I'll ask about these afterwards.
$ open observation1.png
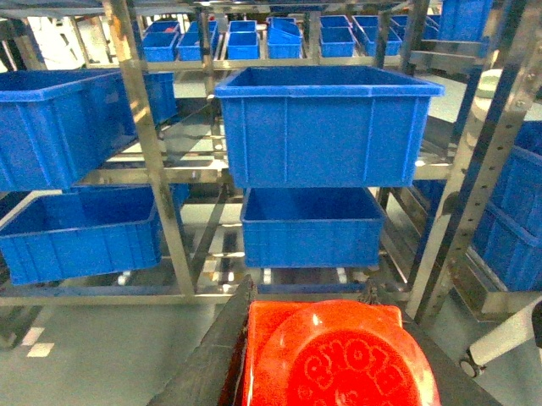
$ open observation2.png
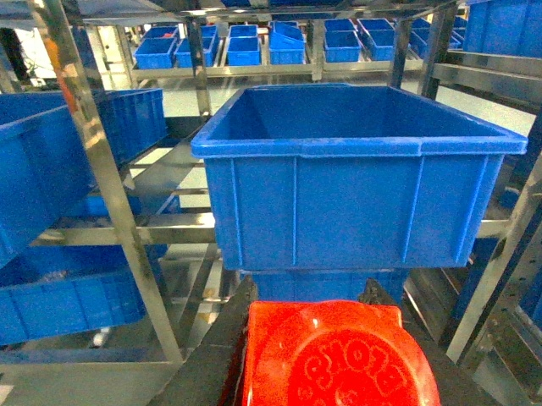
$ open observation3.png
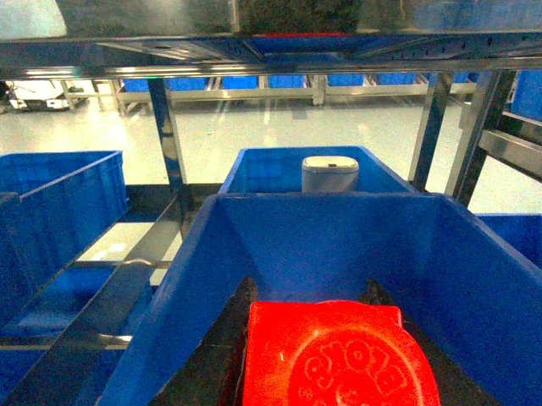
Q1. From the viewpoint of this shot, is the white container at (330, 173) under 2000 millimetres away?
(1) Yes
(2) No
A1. (1) Yes

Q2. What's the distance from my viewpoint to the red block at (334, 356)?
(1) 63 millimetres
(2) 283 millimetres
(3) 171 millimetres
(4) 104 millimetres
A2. (1) 63 millimetres

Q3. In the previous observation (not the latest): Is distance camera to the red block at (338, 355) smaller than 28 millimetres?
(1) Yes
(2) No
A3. (2) No

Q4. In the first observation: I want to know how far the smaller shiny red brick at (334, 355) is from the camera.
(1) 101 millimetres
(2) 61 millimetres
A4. (2) 61 millimetres

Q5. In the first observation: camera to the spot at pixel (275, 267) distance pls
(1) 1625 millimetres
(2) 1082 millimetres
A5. (2) 1082 millimetres

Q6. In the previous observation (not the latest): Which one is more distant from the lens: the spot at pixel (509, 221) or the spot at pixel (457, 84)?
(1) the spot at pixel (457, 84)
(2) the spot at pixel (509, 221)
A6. (1) the spot at pixel (457, 84)

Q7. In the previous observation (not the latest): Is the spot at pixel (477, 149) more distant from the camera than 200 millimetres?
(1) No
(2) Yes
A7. (2) Yes

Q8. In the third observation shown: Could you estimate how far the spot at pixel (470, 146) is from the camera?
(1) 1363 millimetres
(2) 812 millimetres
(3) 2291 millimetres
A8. (2) 812 millimetres

